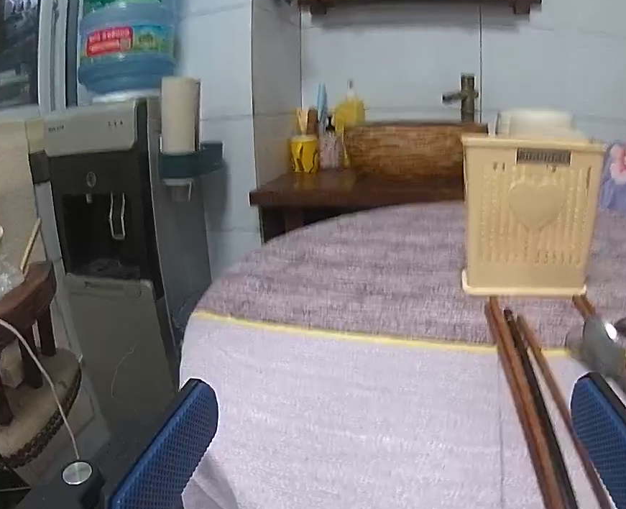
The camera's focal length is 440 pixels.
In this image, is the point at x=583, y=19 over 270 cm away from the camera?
no
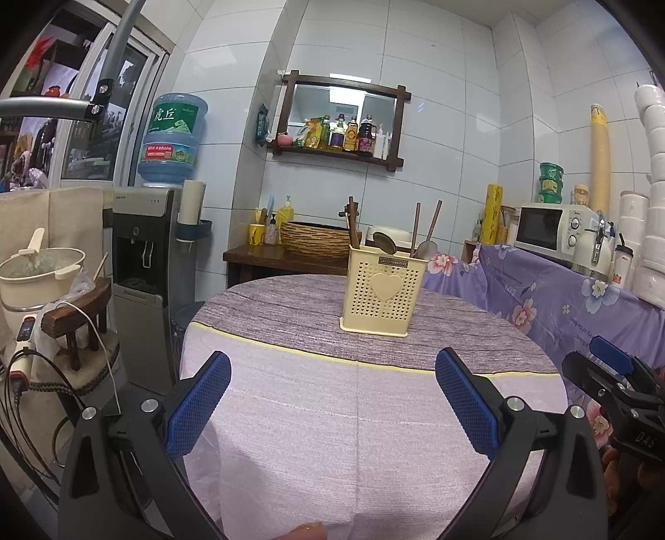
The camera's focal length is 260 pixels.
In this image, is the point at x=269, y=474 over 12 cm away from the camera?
yes
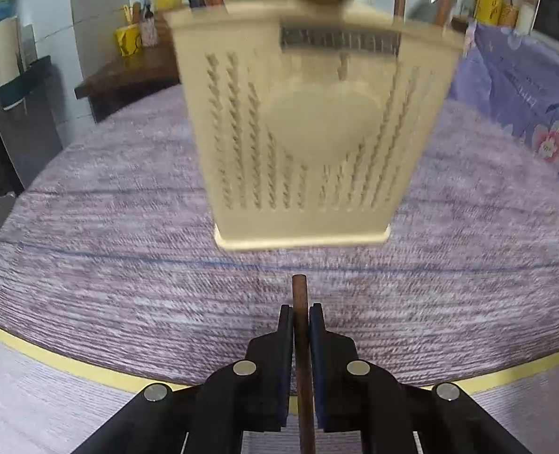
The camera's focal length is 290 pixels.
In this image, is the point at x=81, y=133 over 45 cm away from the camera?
yes
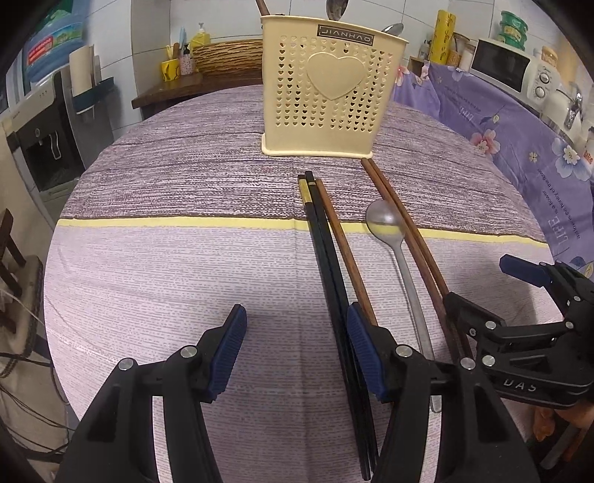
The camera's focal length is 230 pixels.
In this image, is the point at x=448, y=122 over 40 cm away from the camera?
yes
